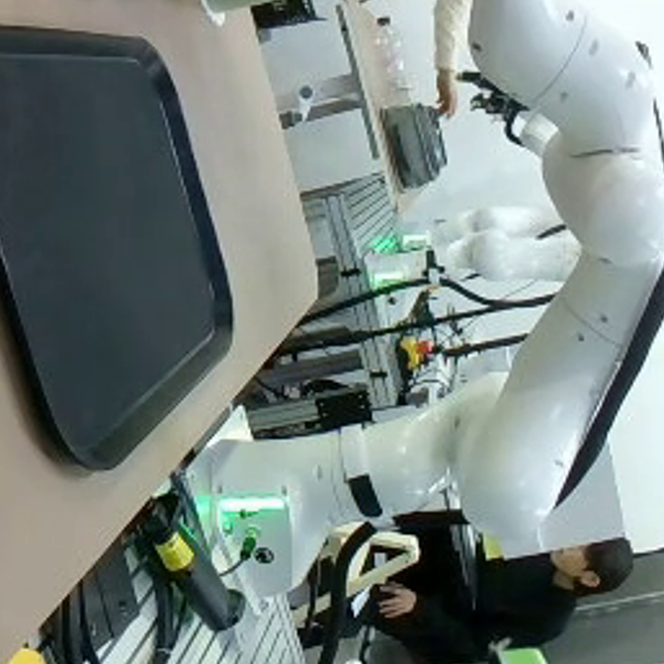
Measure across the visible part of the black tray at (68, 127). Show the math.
Actual span ~ 26.9 cm
Opposite edges: (40, 28), (153, 425)
Span in pixels = sqrt((153 - 40)**2 + (425 - 28)**2) = 413 px
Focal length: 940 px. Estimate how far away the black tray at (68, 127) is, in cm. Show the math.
Distance from the camera = focal length * actual span / span in pixels = 940 * 26.9 / 413 = 61.2 cm
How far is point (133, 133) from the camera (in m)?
0.714
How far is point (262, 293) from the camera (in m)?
0.988
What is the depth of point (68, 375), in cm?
53.5
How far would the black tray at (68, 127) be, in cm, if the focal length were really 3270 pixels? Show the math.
Distance from the camera = focal length * actual span / span in pixels = 3270 * 26.9 / 413 = 213.0 cm
